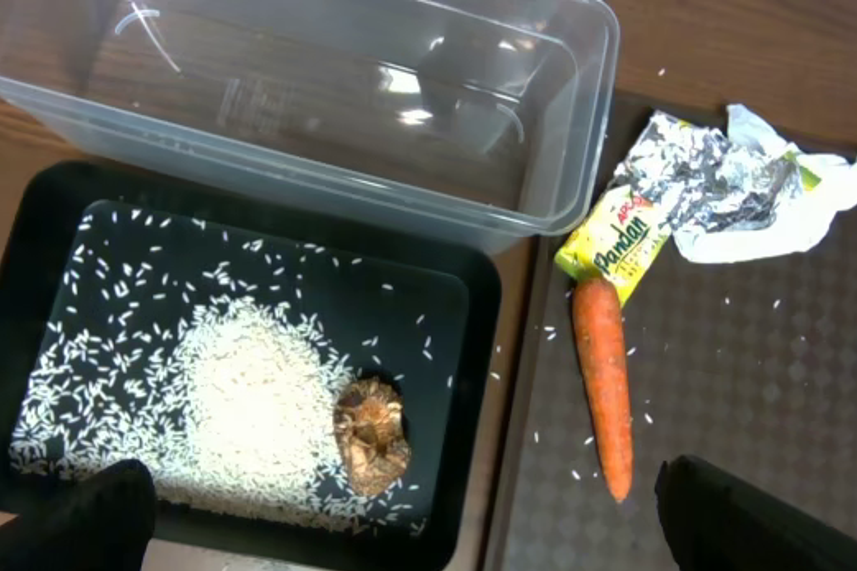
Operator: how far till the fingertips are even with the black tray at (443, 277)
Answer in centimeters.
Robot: That'd be 24.2 centimeters.
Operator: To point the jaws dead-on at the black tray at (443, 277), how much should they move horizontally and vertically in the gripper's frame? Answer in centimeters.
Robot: To line the gripper up with the black tray at (443, 277) in its own frame, it should move 2.2 centimeters right and 6.7 centimeters down.
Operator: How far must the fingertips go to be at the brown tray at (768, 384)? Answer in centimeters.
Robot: I estimate 35.2 centimeters.
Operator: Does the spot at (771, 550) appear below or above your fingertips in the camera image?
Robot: The spot at (771, 550) appears below the fingertips in the camera image.
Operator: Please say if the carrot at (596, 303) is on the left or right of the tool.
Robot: Right for the carrot at (596, 303).
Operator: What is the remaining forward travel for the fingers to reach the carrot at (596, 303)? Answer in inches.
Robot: It's 8.5 inches.
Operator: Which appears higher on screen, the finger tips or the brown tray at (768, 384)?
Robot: The brown tray at (768, 384) is higher in the photo.
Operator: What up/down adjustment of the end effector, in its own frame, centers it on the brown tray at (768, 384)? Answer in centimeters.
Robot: The up/down move of the end effector in its own frame that lines it up with the brown tray at (768, 384) is 13.5 centimeters down.
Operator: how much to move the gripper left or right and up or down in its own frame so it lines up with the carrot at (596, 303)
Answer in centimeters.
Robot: The in-plane displacement from the gripper axis to the carrot at (596, 303) amounts to 11.3 centimeters right and 7.3 centimeters down.
